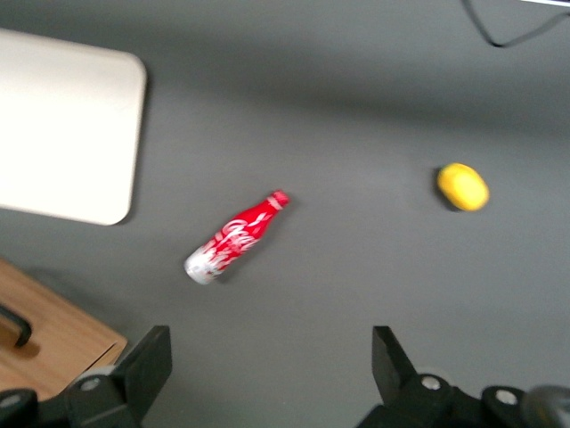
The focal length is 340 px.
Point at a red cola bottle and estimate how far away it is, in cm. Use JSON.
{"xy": [235, 235], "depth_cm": 52.5}
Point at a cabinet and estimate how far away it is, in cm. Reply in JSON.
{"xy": [54, 334], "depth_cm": 50.7}
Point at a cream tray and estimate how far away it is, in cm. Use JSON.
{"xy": [61, 134], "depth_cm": 54.5}
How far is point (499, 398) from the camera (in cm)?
8.8
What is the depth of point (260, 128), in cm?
54.7
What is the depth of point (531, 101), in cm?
54.4
